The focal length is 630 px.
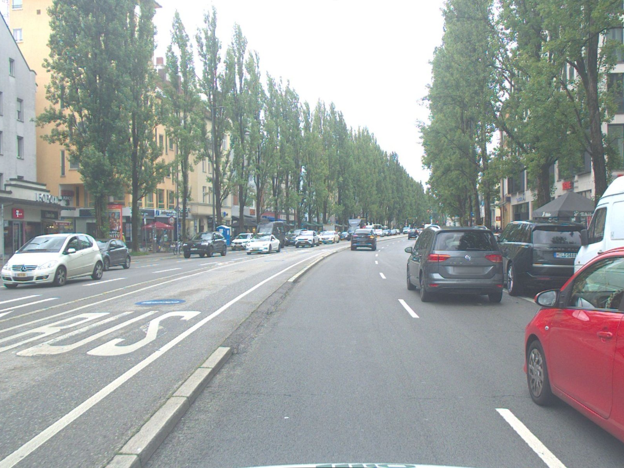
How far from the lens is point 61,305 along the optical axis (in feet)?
46.6

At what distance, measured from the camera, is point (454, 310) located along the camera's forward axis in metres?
12.5

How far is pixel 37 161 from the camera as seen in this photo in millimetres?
59714

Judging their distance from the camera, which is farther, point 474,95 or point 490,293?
point 474,95

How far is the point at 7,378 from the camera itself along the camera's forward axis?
20.8 ft

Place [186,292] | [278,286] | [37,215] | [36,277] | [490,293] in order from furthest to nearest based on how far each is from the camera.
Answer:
[37,215] → [36,277] → [278,286] → [186,292] → [490,293]

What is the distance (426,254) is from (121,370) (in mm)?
7927

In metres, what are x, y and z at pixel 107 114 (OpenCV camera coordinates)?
(-14.78, -8.28, 46.00)

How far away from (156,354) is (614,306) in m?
4.92

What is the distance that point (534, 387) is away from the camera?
6.23 metres

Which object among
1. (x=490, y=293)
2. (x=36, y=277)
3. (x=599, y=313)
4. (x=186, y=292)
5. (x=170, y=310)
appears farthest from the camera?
(x=36, y=277)

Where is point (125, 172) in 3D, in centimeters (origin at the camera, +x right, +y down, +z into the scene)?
(-1353, -427, 4616)

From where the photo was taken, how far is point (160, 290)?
15777mm

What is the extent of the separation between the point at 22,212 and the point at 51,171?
12.7m

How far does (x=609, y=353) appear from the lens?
433 cm

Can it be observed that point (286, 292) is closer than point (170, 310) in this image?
No

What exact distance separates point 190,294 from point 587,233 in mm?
8502

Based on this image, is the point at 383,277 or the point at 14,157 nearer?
the point at 383,277

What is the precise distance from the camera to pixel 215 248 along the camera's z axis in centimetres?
4468

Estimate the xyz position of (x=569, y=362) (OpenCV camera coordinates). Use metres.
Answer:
(2.10, 1.00, 5.08)

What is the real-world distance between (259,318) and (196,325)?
1.37 meters

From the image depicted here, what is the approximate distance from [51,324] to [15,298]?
7261 mm

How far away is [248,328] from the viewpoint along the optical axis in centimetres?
942
